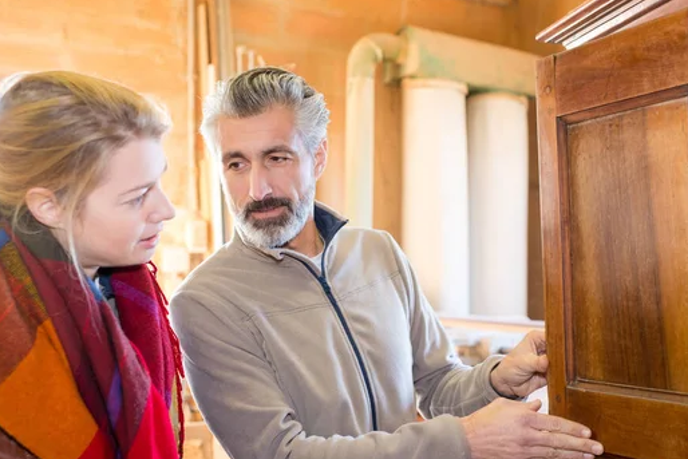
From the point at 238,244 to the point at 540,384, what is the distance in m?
0.67

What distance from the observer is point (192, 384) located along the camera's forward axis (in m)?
1.42

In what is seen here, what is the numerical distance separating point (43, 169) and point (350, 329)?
653mm

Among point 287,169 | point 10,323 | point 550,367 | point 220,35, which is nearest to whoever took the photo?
point 10,323

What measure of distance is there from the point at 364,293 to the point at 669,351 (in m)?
0.63

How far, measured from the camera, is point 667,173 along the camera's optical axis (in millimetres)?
1092

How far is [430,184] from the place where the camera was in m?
2.96

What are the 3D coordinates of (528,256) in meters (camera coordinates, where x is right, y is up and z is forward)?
(0.84, -0.12, 3.36)

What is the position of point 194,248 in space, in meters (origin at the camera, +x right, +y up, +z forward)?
(-0.57, -0.07, 2.85)

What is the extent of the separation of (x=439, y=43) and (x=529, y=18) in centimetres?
70

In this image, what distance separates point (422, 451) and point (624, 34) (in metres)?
0.75

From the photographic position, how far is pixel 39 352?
3.39 feet

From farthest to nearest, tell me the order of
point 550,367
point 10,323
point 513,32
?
point 513,32
point 550,367
point 10,323

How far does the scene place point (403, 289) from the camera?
5.34 feet

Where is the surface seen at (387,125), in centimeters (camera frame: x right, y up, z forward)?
(19, 44, 317)

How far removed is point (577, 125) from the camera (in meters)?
1.24

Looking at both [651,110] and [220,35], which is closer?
[651,110]

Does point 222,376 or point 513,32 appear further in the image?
point 513,32

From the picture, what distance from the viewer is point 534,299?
11.0 ft

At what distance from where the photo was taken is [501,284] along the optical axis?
10.2 ft

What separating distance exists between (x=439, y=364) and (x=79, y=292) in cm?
84

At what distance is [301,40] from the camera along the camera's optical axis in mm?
3108
